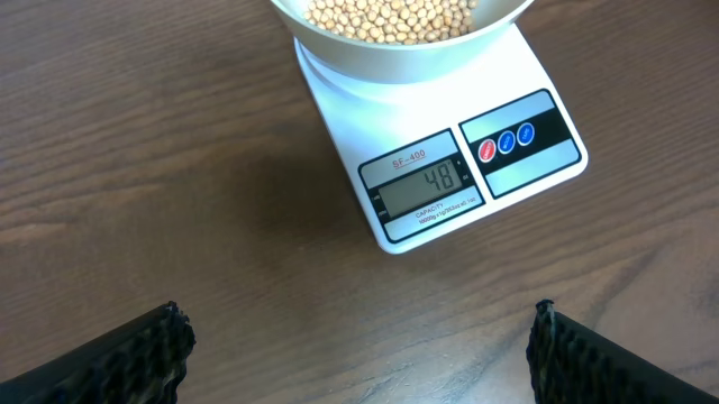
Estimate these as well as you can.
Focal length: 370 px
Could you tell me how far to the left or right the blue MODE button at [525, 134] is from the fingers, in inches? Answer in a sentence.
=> Taken left-right from the claw, the blue MODE button at [525, 134] is located 4.3 in right.
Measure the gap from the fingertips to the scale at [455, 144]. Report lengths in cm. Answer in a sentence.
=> The gap between the jaw tips and the scale at [455, 144] is about 17.2 cm.
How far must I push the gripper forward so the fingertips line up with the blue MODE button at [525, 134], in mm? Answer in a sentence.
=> The fingertips would come level with the blue MODE button at [525, 134] after a forward move of 165 mm.
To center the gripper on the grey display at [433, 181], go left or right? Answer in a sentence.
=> The grey display at [433, 181] lies to the gripper's right.
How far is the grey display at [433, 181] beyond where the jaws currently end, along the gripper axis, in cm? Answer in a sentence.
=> The approach-axis offset between the TCP and the grey display at [433, 181] is 14.6 cm.
